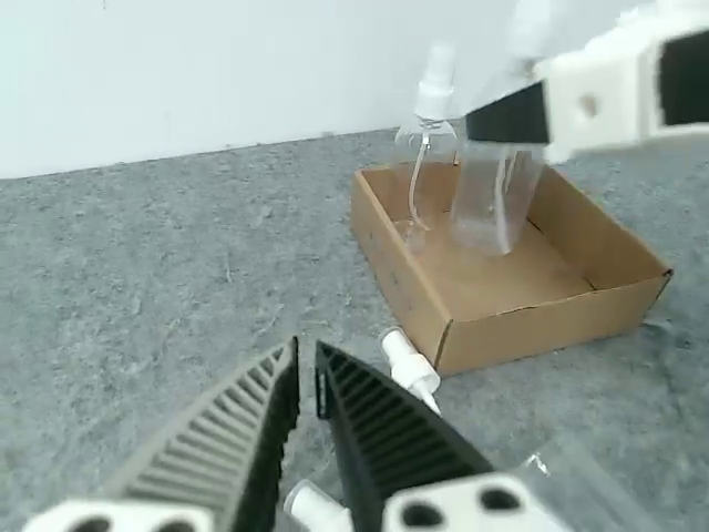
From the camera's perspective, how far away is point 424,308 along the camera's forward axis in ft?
0.984

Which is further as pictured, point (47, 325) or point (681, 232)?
point (681, 232)

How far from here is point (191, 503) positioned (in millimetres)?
76

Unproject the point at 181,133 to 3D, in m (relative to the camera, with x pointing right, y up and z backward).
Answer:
(-0.168, 0.133, -0.491)

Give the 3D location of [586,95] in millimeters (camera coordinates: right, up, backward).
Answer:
(88, 65, -189)

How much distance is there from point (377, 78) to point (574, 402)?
381 millimetres

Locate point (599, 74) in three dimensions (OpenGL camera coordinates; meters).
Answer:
(0.089, 0.070, -0.181)

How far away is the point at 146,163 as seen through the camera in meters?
0.487

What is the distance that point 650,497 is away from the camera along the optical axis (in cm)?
26.0

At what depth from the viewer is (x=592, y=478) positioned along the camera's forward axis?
26.6 centimetres

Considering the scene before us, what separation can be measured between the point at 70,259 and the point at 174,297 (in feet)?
0.309

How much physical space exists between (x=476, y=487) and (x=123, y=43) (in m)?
0.468

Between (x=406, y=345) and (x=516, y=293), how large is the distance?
11.1 centimetres

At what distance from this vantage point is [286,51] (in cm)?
48.1

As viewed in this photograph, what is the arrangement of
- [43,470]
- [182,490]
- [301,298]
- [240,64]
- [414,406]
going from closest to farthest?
[182,490] → [414,406] → [43,470] → [301,298] → [240,64]

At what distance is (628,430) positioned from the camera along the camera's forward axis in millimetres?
288

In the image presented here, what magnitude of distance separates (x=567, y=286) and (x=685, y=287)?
89 millimetres

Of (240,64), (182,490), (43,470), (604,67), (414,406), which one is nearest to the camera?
(182,490)

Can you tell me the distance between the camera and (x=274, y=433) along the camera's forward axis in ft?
0.329

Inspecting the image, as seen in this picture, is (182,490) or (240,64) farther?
(240,64)

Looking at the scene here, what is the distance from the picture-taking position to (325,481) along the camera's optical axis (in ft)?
0.846

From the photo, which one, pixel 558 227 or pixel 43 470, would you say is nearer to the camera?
pixel 43 470
